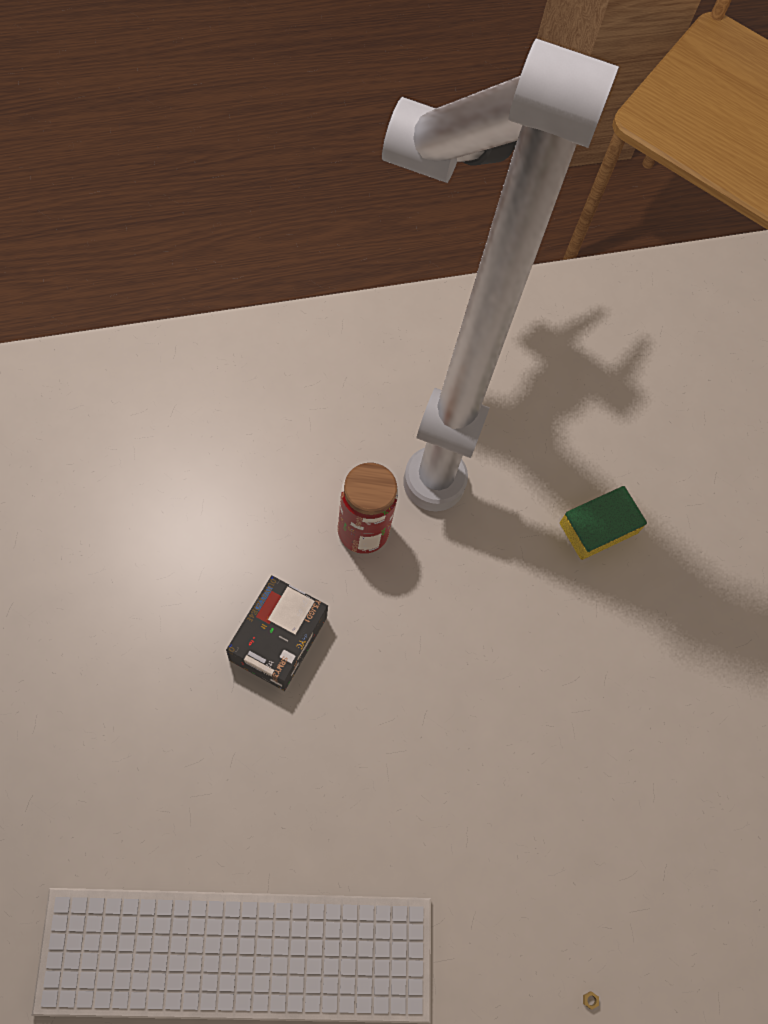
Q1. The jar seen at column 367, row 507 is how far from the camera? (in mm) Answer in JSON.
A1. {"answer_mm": 1196}

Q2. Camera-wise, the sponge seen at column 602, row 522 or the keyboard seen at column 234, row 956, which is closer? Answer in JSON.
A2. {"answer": "keyboard"}

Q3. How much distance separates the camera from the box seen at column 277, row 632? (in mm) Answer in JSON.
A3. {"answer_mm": 1227}

